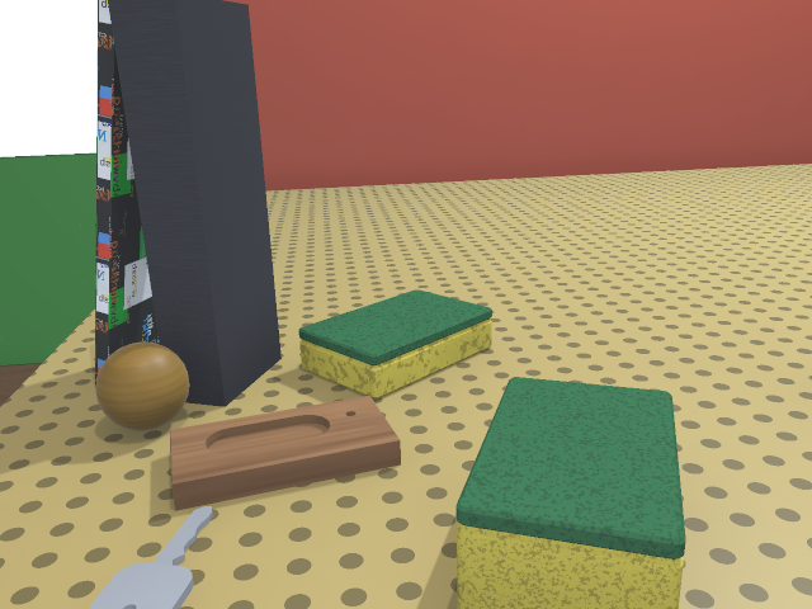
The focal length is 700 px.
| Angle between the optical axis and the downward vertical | 72 deg |
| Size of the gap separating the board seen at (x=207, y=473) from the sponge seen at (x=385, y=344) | 1.8 cm |
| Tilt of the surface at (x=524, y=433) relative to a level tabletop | 0 deg |
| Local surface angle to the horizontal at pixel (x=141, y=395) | 79 deg |
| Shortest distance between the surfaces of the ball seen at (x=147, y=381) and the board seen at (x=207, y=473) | 1.4 cm |
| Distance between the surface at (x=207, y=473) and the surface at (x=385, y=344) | 11.5 cm |
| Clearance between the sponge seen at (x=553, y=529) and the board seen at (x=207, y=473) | 4.2 cm |
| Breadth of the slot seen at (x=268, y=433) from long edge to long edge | 2.2 cm |
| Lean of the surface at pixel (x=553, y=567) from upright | 0 deg |
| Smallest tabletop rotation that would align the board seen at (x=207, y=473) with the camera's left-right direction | 19 deg |
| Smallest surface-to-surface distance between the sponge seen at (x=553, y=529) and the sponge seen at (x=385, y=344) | 8.4 cm |
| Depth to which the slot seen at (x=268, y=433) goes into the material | 0.4 cm |
